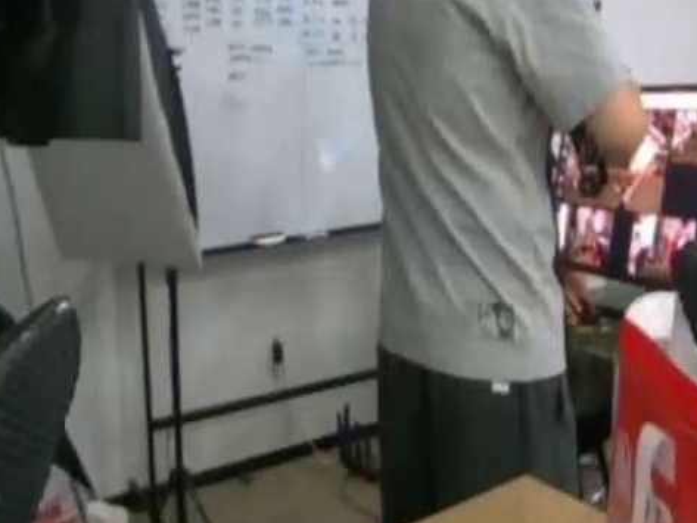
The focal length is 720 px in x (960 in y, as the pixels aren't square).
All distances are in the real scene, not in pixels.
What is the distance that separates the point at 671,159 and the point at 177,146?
113.8 cm

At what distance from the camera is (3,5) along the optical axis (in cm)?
76.2

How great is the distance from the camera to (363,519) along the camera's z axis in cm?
274.8

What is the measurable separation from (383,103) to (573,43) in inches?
13.23

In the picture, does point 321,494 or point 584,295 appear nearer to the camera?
point 584,295

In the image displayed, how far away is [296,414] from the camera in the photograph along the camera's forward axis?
310.4 centimetres

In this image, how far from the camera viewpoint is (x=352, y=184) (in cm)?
294.4

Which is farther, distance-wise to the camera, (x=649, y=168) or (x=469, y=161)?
(x=649, y=168)

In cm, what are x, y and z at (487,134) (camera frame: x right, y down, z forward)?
(21.8, -15.0, 113.7)

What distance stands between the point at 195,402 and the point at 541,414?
194.6 centimetres

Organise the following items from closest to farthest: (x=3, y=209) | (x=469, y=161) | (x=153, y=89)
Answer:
(x=469, y=161), (x=153, y=89), (x=3, y=209)

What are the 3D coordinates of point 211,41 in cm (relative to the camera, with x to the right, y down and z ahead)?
(-50.0, -60.1, 257.2)

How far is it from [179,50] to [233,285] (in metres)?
0.750

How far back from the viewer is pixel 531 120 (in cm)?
115.9

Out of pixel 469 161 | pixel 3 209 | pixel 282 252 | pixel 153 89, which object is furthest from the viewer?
pixel 282 252

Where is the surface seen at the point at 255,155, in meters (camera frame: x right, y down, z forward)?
(-0.355, -0.305, 2.715)

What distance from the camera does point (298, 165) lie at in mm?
2812

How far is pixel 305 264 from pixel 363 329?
37.4 centimetres

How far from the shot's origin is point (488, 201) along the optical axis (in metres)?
1.148

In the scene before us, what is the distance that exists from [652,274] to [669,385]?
4.113ft

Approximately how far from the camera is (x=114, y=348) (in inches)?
108.77

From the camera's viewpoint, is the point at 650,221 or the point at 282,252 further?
the point at 282,252

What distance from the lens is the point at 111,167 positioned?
168.9 cm
